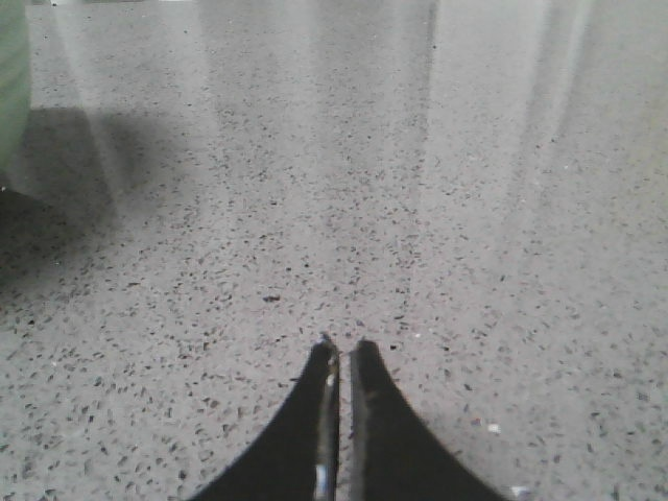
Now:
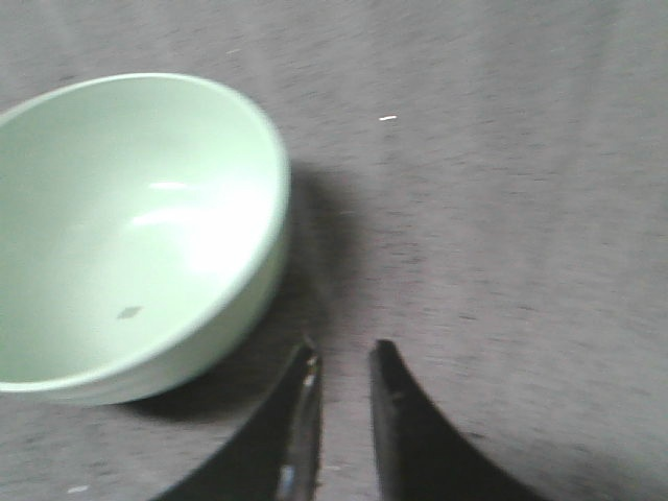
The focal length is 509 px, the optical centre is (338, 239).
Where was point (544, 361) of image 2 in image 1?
[351, 222]
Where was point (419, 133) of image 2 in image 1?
[223, 85]
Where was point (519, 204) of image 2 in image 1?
[324, 122]
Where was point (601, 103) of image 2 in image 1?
[398, 64]
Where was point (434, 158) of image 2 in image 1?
[238, 99]
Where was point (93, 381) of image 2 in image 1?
out of view
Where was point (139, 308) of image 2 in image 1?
out of view
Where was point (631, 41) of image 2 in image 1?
[420, 33]
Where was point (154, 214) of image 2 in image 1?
out of view
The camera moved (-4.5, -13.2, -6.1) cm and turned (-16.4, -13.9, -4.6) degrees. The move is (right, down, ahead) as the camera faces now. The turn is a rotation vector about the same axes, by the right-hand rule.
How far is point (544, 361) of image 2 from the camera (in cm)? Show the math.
Match in image 1: (351, 222)
Lens distortion: small
With the camera's turn undone = (351, 222) rotated by (16.4, 13.9, 4.6) degrees = (491, 73)
Shift in y = 73 − 361 = -288 px
Pixels from centre = 73 − 239 = -166 px
Depth = (focal length × move down − pixels from centre × move ahead) / shift = (509 × (-13.2) − (-166) × (-6.1)) / (-288) = (-6718.8 − 1012.6) / (-288) = -7731.4 / (-288) = 26.8 cm
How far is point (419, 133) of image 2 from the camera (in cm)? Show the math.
Match in image 1: (223, 85)
Lens distortion: small
With the camera's turn undone = (223, 85) rotated by (16.4, 13.9, 4.6) degrees = (362, -94)
Shift in y = -94 − 133 = -227 px
Pixels from centre = -94 − 239 = -333 px
Depth = (focal length × move down − pixels from centre × move ahead) / shift = (509 × (-13.2) − (-333) × (-6.1)) / (-227) = (-6718.8 − 2031.3) / (-227) = -8750.1 / (-227) = 38.5 cm
